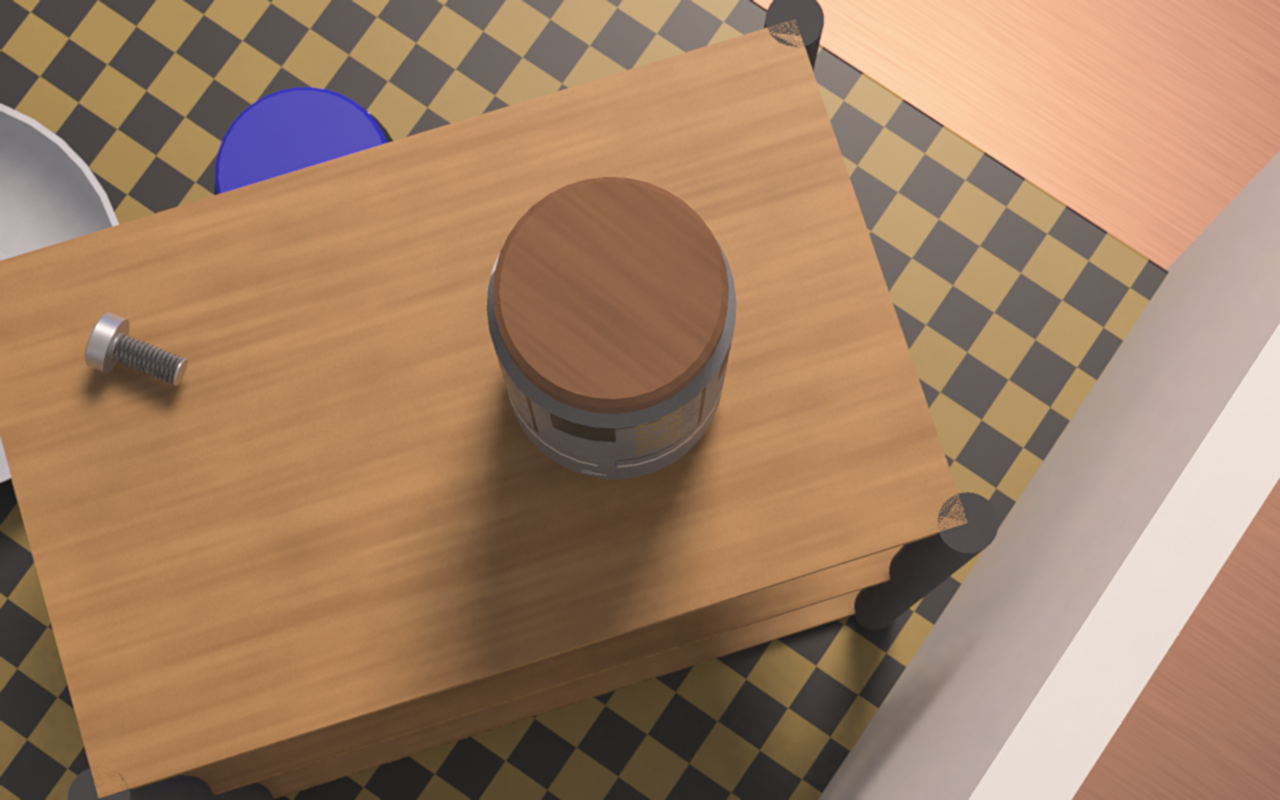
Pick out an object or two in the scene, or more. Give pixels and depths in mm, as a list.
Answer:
- bolt (130, 351): 769 mm

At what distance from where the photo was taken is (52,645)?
3.533 ft

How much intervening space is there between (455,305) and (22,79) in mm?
429

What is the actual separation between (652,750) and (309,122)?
0.320m

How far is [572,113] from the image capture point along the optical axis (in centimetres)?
79.8

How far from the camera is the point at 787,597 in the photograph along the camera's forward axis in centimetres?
92.1

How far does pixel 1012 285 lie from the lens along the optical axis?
1107 mm

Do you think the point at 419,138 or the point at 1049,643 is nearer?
the point at 1049,643

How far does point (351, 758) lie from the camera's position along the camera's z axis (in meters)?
1.060

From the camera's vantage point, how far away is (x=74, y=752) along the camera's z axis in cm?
106.8

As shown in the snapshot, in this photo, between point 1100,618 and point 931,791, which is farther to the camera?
point 931,791

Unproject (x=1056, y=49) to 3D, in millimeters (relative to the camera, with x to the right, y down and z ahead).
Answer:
(362, -304, 2046)

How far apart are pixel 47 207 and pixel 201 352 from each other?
348 mm

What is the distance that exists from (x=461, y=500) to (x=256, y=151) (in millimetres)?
283

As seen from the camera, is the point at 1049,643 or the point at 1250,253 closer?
the point at 1049,643

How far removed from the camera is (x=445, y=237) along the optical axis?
0.790 m

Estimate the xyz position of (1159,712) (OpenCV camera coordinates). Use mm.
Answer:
(429, 258, 1945)

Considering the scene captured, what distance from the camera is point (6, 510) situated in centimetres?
108.8
